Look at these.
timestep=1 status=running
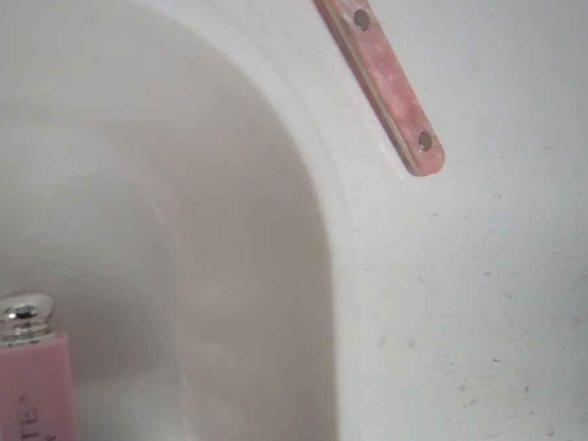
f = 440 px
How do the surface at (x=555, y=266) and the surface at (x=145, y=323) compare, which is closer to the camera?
The surface at (x=145, y=323).
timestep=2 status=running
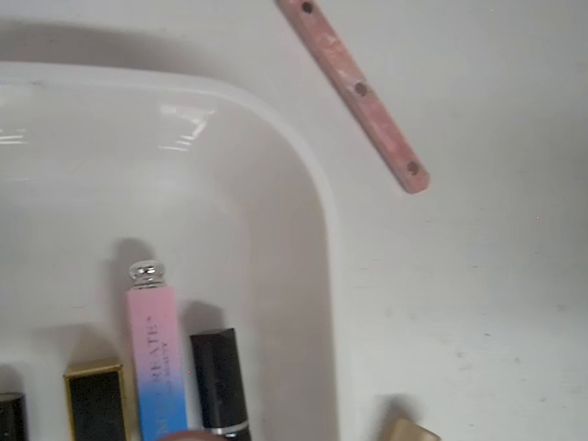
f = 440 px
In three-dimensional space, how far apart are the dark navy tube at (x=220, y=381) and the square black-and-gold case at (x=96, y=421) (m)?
Roughly 0.052 metres.
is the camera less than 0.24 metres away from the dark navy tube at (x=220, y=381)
Yep.
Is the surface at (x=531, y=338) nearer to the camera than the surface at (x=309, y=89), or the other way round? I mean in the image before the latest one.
The surface at (x=309, y=89).
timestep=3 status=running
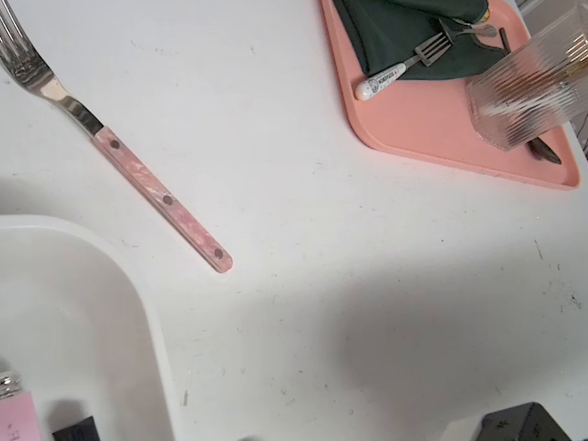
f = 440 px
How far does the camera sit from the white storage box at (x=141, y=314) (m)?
Roughly 0.177 metres.
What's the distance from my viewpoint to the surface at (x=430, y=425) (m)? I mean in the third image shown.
Roughly 0.350 metres.
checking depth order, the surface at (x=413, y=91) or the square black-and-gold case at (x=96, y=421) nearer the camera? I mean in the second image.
The square black-and-gold case at (x=96, y=421).
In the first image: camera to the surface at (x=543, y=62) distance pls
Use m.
Roughly 0.223 metres.
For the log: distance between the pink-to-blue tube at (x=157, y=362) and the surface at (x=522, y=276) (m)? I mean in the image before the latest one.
Roughly 0.209 metres.
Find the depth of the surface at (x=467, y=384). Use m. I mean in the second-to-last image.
Roughly 0.249 metres.
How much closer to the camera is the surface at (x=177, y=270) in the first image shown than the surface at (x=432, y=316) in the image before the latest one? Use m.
0.118 metres.
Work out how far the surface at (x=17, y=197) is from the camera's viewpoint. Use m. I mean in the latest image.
Roughly 0.218 metres.
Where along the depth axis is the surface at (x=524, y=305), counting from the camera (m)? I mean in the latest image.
Roughly 0.494 metres.
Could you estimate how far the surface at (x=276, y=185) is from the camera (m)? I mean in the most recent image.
Roughly 0.346 metres.
